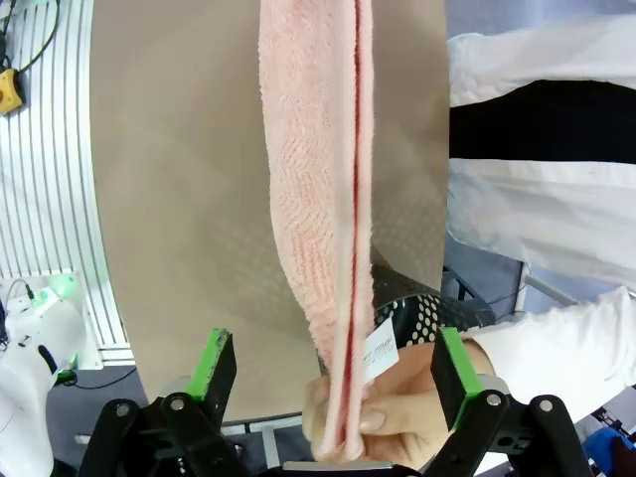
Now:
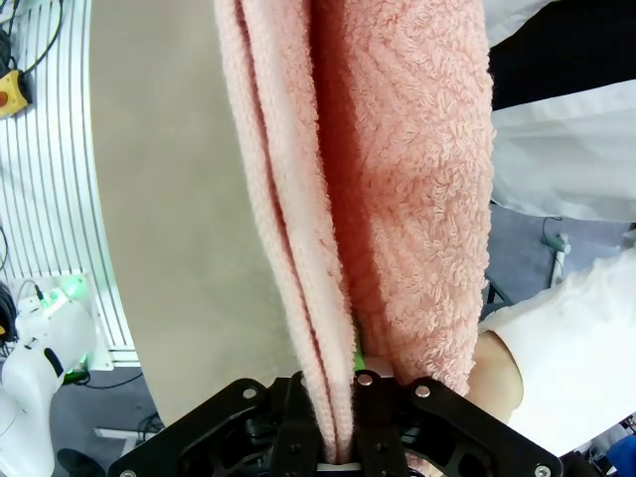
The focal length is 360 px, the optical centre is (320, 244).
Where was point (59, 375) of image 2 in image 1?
[53, 372]
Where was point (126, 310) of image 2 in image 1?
[122, 305]
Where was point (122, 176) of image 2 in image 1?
[122, 174]
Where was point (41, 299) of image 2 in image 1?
[31, 299]
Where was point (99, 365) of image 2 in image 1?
[89, 364]
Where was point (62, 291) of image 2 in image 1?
[52, 290]
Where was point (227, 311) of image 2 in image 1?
[220, 304]
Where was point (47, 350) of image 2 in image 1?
[40, 347]
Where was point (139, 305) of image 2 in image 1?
[135, 300]
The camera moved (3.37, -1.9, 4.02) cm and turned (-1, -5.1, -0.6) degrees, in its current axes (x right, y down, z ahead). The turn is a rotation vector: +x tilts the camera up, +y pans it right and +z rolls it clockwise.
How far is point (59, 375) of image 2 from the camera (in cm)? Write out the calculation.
In image 1: (53, 372)
Lens distortion: too large to triangulate
Depth by eye ≈ 50.3 cm
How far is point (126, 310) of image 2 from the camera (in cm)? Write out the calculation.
In image 1: (122, 305)
Lens distortion: too large to triangulate
Depth by eye ≈ 53.3 cm
